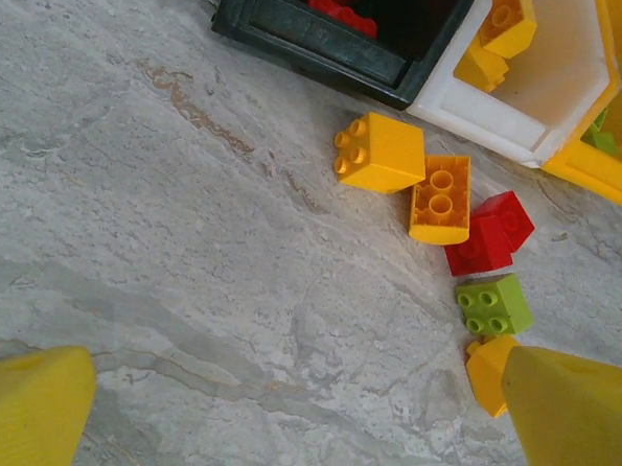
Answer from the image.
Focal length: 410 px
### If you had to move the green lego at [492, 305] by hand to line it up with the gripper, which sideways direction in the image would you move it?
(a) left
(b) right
(a)

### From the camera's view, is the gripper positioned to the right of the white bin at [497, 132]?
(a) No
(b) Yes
(a)

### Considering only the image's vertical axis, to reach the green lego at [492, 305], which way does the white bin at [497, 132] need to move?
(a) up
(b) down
(b)

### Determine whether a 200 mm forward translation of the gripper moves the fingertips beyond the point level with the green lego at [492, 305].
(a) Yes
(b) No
(a)

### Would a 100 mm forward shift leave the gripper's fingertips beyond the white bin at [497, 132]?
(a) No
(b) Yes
(a)

